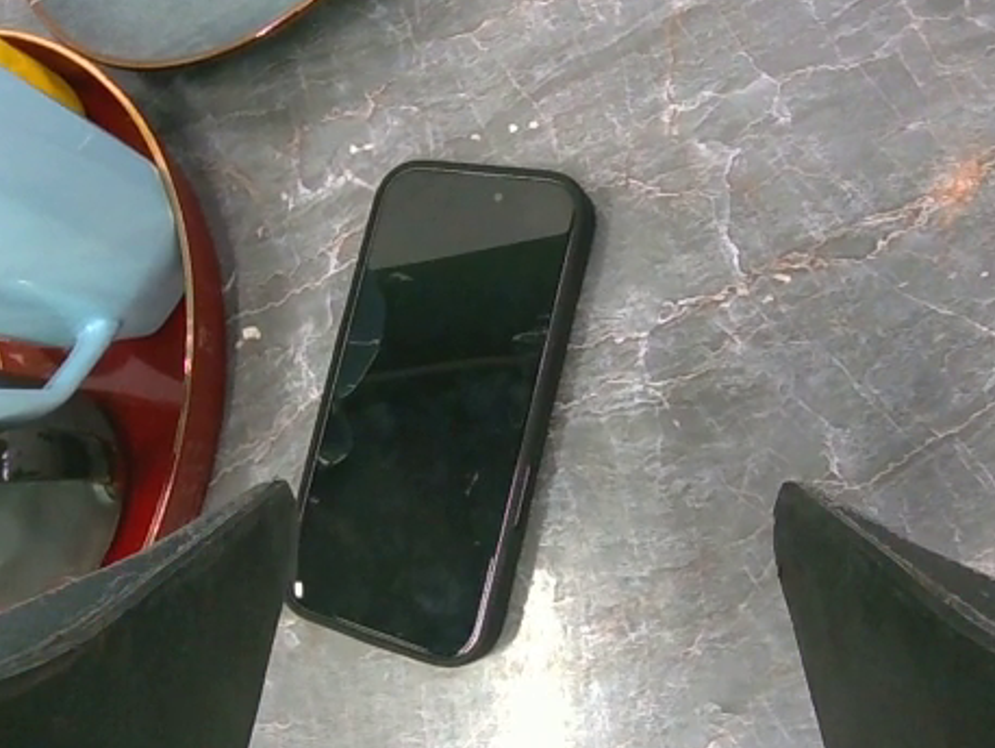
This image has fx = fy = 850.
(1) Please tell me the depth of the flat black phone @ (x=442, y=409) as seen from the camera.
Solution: Around 10.2 inches.
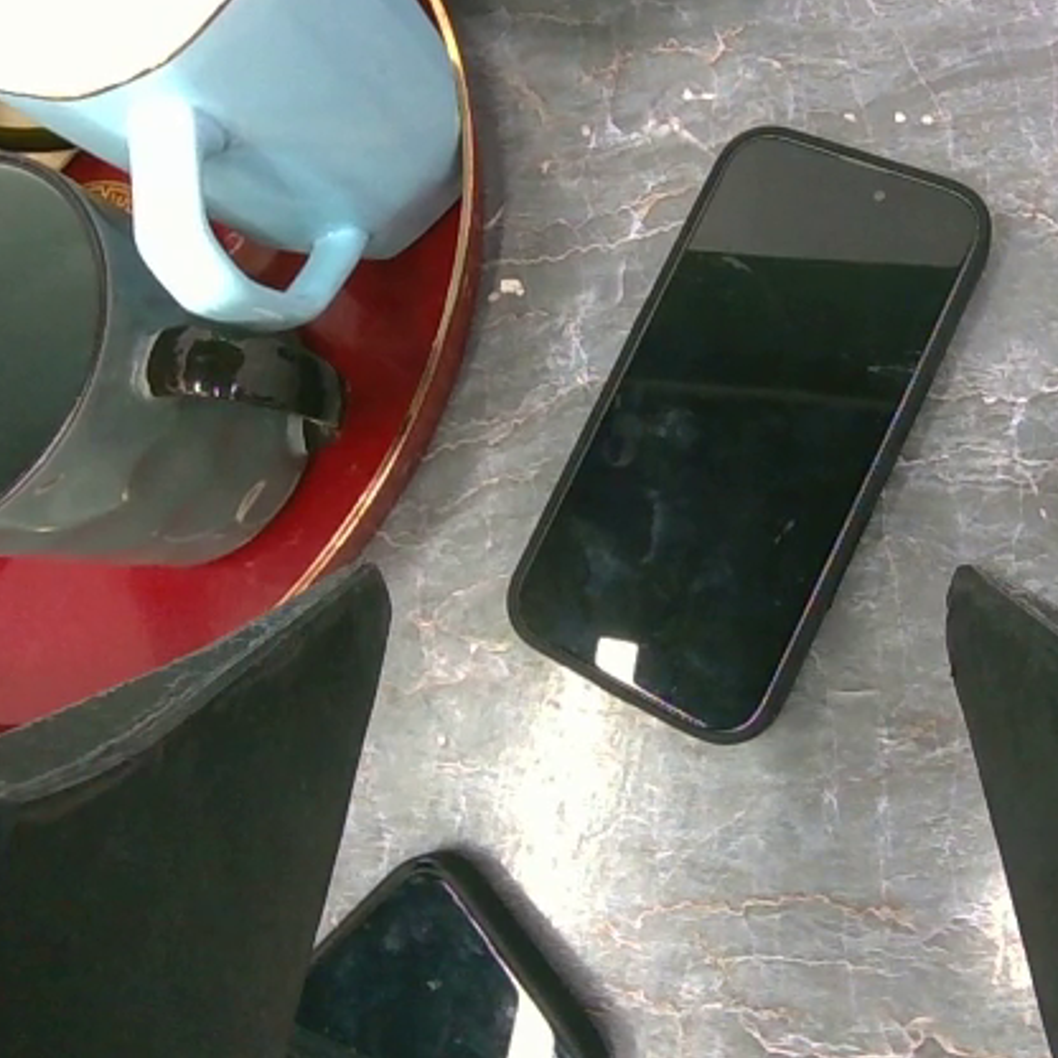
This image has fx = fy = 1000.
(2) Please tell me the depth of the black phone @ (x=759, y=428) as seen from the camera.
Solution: Around 9.8 inches.
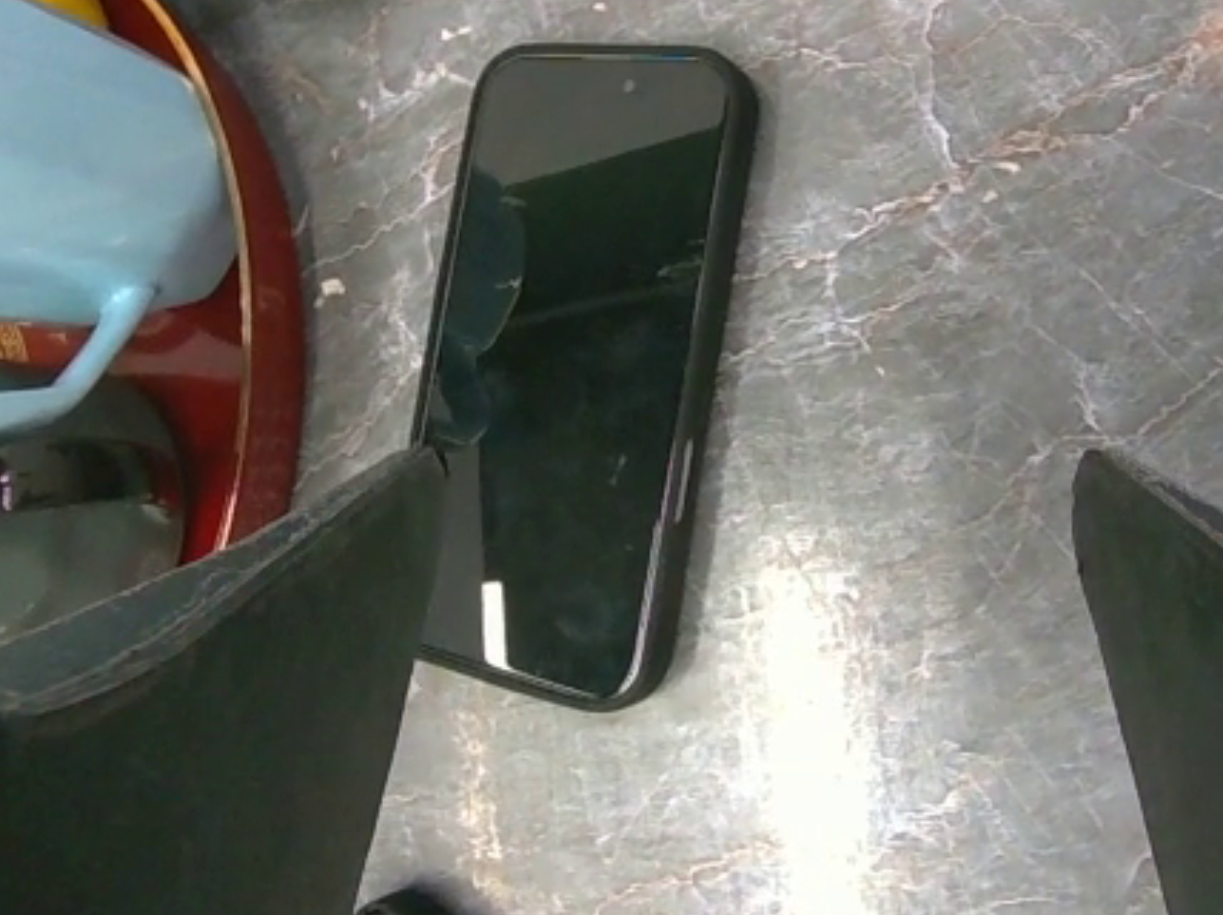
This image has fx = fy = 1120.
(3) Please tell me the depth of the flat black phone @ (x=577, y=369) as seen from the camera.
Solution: Around 10.1 inches.
